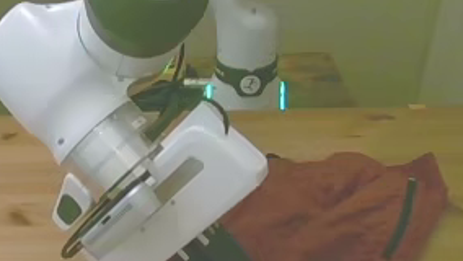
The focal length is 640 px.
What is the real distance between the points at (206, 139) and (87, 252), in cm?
17.3
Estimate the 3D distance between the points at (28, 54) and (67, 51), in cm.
3.3
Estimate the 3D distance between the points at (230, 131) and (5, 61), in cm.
19.5
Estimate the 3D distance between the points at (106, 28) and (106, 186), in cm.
12.9
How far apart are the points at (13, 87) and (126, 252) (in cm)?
17.8
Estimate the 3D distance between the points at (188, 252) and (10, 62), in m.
0.222
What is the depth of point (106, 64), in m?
0.562
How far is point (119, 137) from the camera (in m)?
0.528
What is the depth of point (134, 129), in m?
0.535
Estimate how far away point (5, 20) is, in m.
0.540
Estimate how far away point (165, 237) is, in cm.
55.7
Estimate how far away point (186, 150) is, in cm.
51.6
